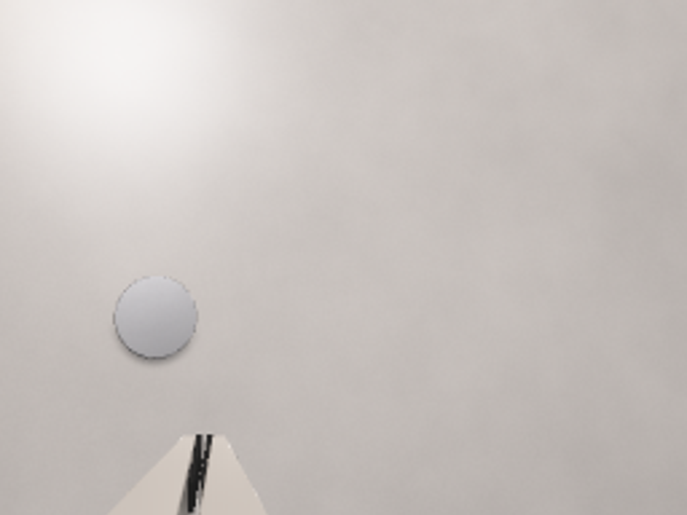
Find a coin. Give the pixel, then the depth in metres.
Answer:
(154,317), 0.220 metres

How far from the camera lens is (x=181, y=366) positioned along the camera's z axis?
22.1 centimetres

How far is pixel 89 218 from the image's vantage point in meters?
0.221

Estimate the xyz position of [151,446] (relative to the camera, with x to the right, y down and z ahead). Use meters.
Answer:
(-0.050, 0.048, 0.215)

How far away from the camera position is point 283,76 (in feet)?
0.811

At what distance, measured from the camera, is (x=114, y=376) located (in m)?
0.216

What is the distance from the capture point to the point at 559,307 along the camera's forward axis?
25.9cm

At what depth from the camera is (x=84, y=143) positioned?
225 mm

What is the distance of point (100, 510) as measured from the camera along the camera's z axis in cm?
20.9

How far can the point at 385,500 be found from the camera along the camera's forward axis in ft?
0.758
